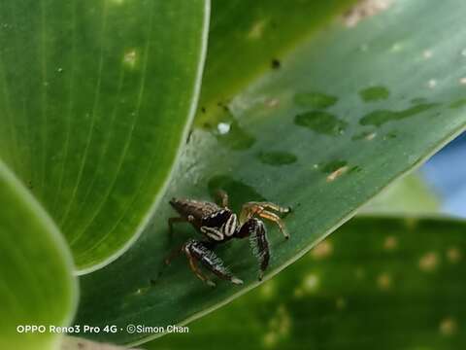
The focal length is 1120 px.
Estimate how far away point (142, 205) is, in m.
0.11
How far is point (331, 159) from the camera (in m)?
0.12
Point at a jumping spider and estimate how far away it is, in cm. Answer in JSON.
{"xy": [223, 231], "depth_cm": 13.1}
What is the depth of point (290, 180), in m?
0.12
